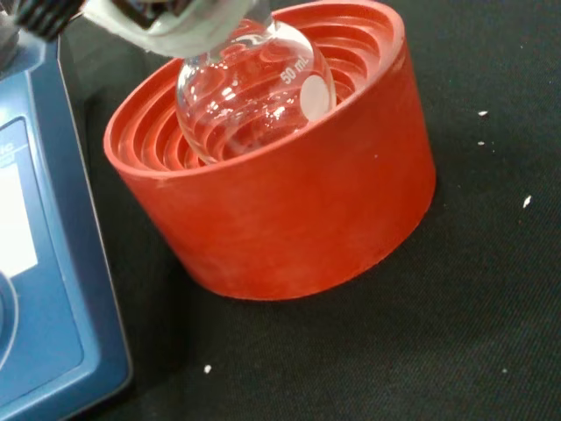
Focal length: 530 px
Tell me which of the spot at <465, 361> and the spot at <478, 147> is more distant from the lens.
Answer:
The spot at <478, 147>.
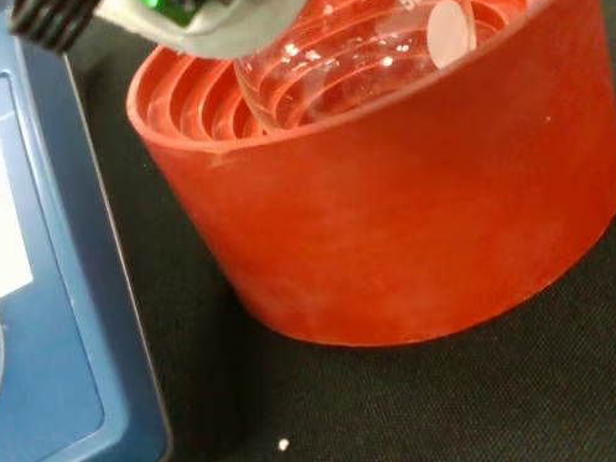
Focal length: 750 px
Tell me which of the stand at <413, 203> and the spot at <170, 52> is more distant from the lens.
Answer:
The spot at <170, 52>.
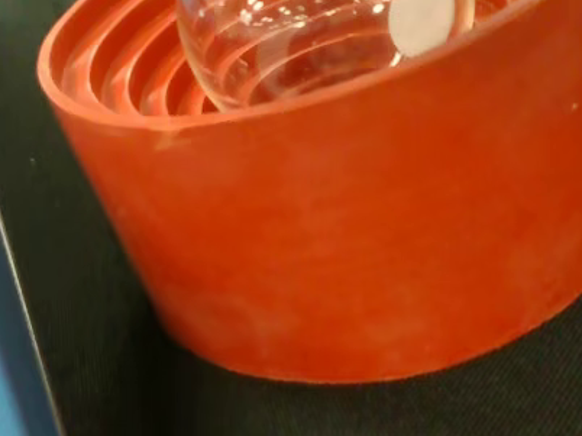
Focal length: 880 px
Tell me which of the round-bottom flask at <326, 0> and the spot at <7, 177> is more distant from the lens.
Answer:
The spot at <7, 177>.
